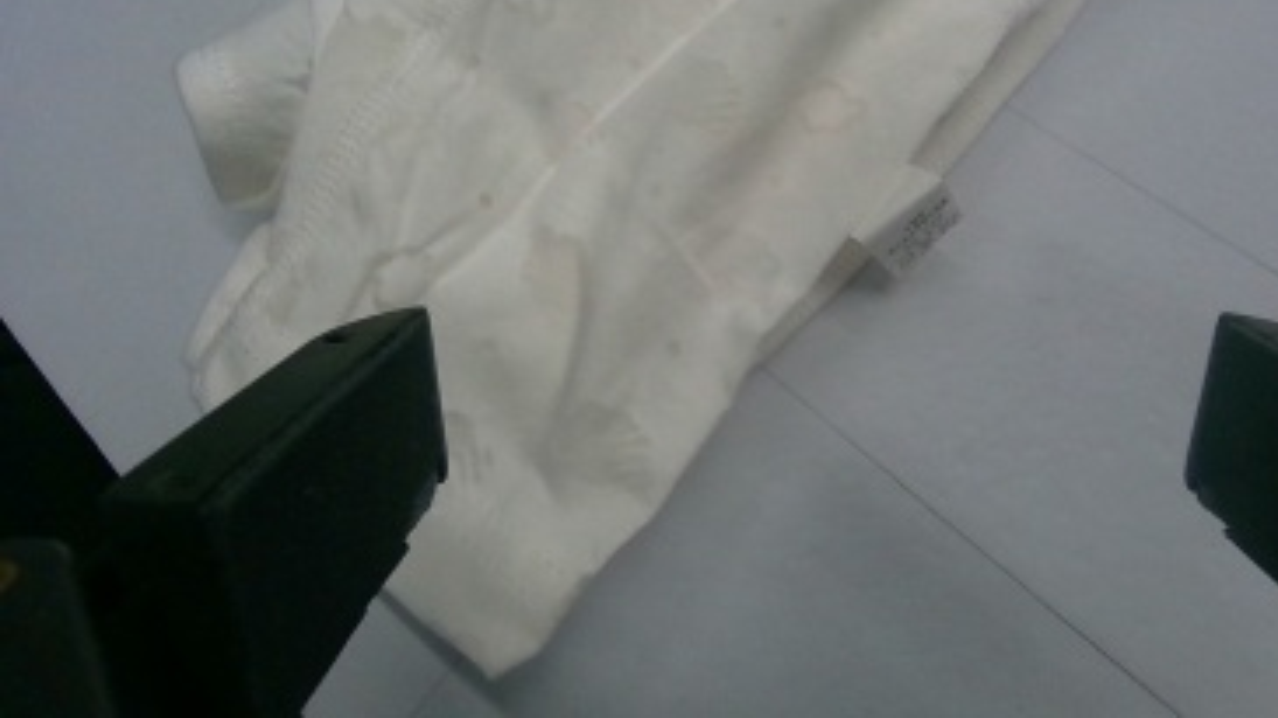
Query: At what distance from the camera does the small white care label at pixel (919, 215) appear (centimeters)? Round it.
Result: About 16 cm.
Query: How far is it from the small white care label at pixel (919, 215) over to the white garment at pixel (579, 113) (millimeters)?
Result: Approximately 73 mm.
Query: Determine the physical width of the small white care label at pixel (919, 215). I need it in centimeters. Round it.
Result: Close to 2 cm.
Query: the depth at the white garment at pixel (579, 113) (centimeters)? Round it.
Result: Somewhere near 16 cm.
